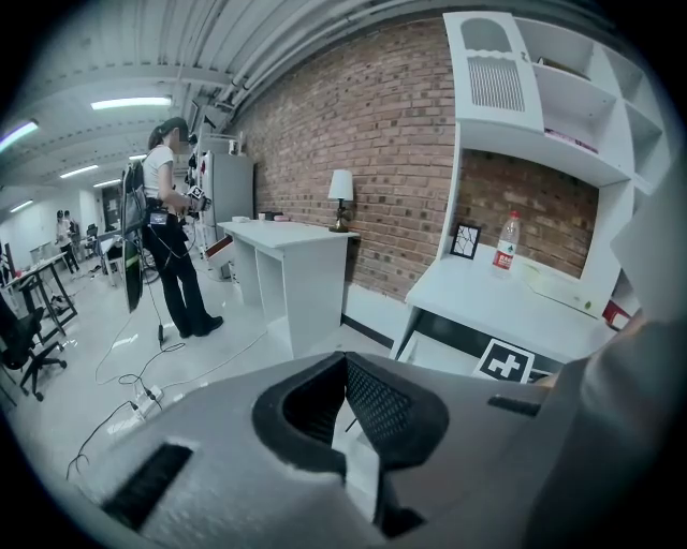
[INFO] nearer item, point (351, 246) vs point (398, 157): Point (398, 157)
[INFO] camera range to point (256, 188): 73 inches
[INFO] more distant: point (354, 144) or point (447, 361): Point (354, 144)
